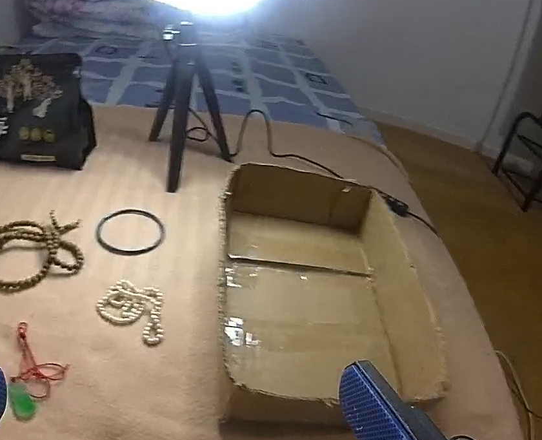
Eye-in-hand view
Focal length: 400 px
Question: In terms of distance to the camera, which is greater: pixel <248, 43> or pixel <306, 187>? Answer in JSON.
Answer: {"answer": "pixel <248, 43>"}

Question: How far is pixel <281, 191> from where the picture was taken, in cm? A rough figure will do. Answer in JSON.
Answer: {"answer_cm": 44}

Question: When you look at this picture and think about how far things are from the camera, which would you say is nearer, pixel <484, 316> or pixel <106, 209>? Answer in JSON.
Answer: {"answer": "pixel <106, 209>"}

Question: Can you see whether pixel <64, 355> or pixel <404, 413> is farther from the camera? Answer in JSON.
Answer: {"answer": "pixel <64, 355>"}

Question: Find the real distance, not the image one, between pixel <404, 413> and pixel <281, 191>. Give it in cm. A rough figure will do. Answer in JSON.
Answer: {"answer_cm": 36}

